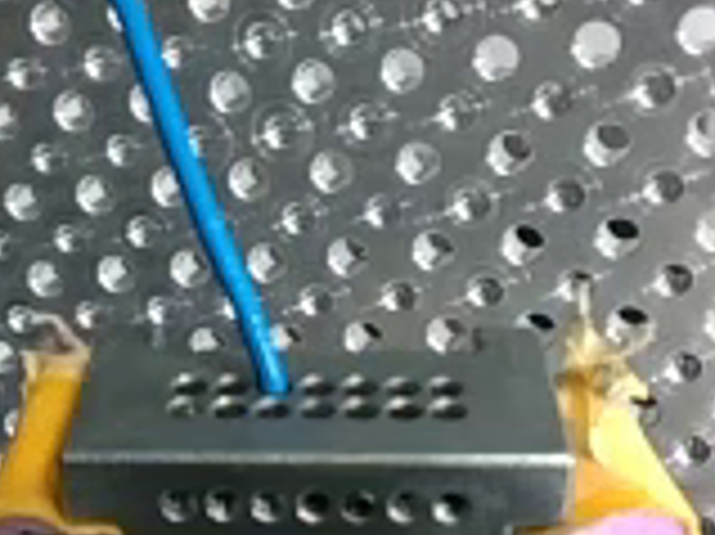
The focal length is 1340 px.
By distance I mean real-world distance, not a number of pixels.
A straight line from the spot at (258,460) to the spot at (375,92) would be 180 mm long.
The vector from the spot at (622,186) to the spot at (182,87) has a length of 97 mm.
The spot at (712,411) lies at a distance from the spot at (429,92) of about 91 mm.
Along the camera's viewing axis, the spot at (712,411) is 288 mm out.
